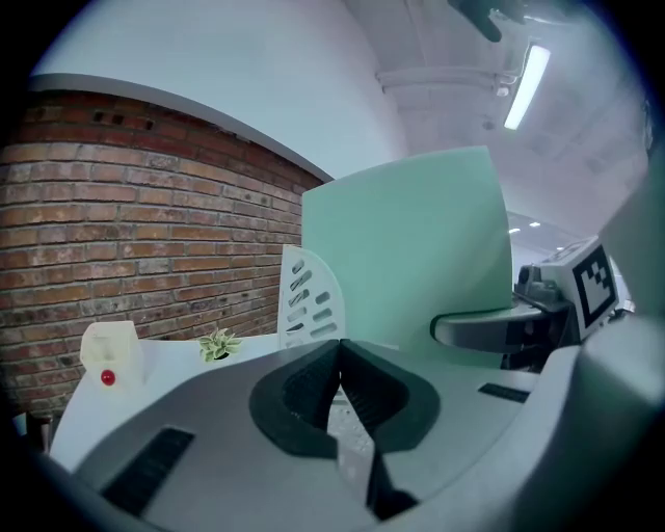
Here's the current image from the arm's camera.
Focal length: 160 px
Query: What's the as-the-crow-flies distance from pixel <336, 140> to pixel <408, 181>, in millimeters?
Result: Approximately 921 millimeters.
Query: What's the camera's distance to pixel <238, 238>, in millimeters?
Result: Approximately 611 millimeters.
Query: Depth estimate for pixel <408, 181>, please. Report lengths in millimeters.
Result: Approximately 127 millimeters.
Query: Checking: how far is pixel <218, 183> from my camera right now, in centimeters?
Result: Approximately 47.7 centimeters.
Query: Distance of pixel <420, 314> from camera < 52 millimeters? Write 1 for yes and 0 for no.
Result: 0
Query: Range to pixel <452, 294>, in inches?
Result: Approximately 4.5 inches.
